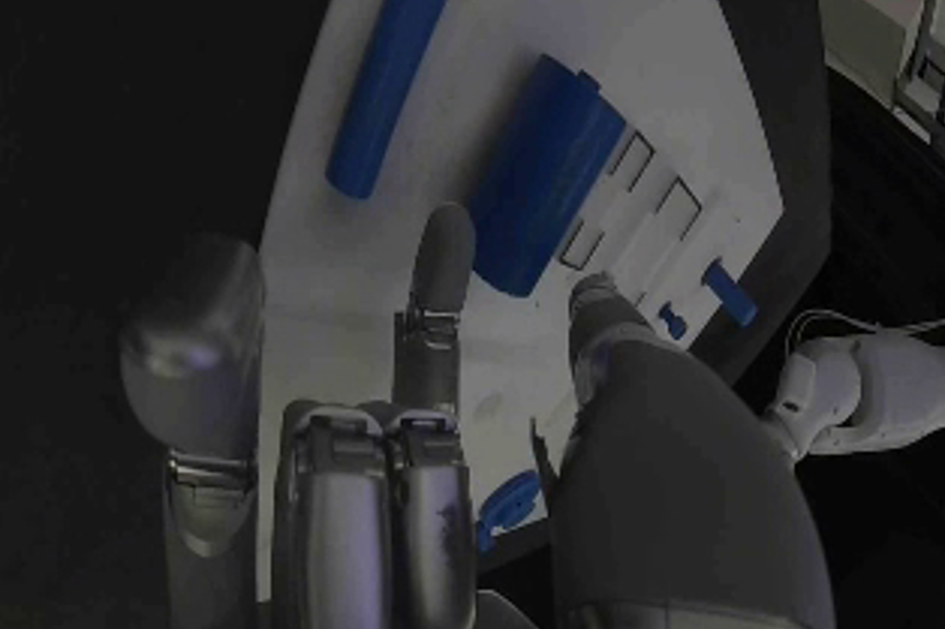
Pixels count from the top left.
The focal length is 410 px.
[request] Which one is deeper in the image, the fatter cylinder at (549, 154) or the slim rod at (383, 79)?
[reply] fatter cylinder
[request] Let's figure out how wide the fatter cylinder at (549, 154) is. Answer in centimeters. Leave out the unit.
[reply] 3.1
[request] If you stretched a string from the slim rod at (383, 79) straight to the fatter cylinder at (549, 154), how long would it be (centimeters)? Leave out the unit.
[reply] 5.1
